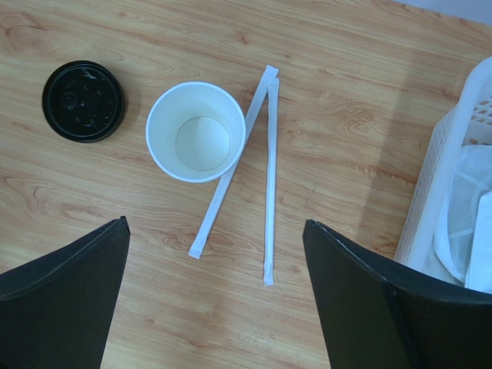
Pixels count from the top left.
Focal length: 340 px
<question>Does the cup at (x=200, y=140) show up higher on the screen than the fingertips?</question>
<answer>yes</answer>
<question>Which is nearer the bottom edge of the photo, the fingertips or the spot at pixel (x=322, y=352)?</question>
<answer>the spot at pixel (x=322, y=352)</answer>
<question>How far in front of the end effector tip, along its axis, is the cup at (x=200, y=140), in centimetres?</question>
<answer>20.6</answer>
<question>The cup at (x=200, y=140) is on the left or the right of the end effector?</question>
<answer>left</answer>
